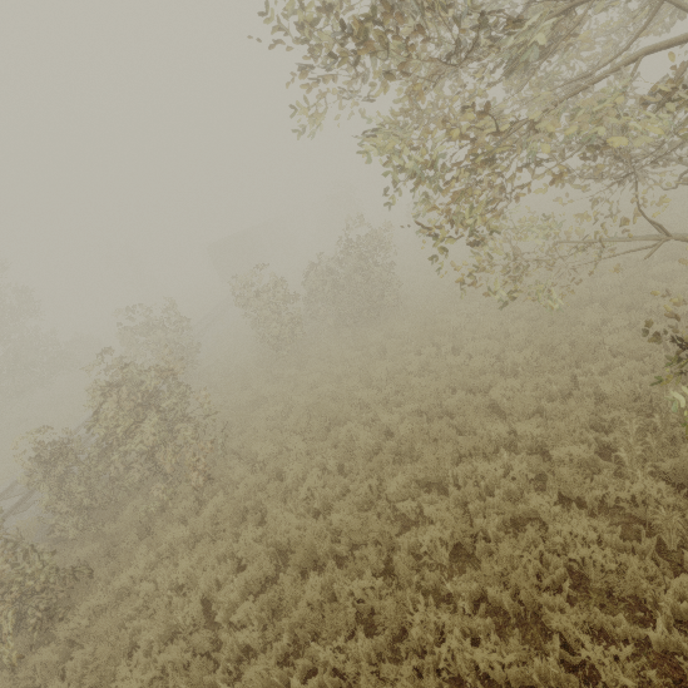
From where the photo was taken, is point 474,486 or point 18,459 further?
point 18,459

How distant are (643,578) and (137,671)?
24.2 ft

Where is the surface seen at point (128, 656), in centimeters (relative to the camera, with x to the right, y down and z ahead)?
(-384, 553, 736)

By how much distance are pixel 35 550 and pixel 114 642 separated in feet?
8.05

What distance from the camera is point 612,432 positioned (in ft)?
26.1

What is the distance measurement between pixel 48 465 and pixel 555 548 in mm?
11781

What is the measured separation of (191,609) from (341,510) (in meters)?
3.07

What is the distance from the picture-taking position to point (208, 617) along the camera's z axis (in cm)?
750

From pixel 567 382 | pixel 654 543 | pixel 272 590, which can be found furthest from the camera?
pixel 567 382

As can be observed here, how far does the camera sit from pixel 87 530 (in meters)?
10.9

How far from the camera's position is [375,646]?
5915 millimetres

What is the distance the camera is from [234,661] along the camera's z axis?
6.58m

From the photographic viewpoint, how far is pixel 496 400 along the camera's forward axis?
32.0 feet

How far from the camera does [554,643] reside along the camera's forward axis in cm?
514

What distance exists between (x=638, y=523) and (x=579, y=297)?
843cm

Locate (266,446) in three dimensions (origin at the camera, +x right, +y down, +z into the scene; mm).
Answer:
(-2093, 2727, 10884)

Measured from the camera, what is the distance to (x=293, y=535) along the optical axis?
814 centimetres

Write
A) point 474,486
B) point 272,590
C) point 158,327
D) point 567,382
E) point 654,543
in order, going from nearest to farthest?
1. point 654,543
2. point 272,590
3. point 474,486
4. point 567,382
5. point 158,327

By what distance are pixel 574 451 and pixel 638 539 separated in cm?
154

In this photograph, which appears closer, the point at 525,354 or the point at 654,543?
the point at 654,543

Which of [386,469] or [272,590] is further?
[386,469]
